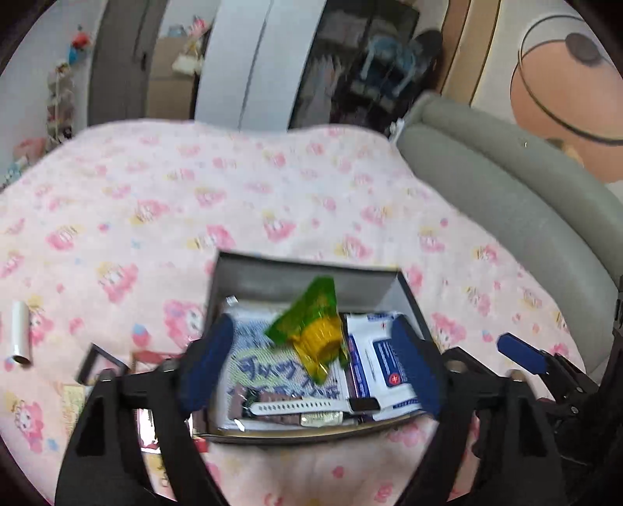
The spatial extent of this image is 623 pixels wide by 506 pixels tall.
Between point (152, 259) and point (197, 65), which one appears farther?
point (197, 65)

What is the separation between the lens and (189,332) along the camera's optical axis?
0.303m

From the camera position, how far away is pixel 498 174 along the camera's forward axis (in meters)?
0.679

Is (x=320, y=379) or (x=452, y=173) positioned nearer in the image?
(x=320, y=379)

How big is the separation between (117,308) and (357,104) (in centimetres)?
208.3

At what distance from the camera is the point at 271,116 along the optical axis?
166.4cm

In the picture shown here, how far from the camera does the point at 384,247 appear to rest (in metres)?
0.582

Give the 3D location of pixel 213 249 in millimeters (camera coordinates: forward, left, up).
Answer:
(439, 186, 8)

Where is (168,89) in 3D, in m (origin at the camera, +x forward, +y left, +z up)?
(1.341, 1.145, 1.332)

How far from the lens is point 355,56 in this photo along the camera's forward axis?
4.626ft

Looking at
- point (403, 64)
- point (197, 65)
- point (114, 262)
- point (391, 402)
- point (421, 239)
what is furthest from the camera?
point (403, 64)

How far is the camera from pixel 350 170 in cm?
89.3

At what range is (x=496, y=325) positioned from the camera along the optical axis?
1.261 ft

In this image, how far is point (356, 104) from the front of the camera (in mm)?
1711

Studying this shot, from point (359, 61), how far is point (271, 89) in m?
0.760

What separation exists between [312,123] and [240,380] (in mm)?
1960

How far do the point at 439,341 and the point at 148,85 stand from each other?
7.844 feet
